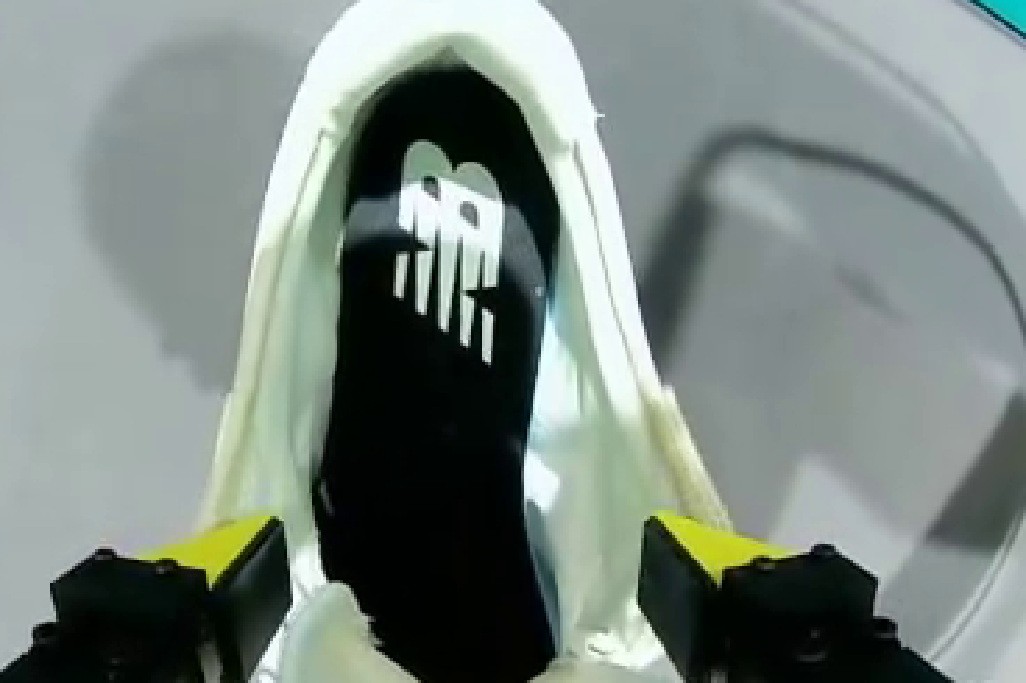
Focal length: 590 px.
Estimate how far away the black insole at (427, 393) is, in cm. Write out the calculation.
Real size ~ 5.5 cm
Endpoints: (333, 393), (533, 393)
Apparent size = 533 - 333 = 200 px
Distance = focal length * real size / apparent size = 590 * 5.5 / 200 = 16.2 cm
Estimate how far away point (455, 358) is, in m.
0.16
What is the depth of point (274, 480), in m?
0.12
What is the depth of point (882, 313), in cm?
22.9
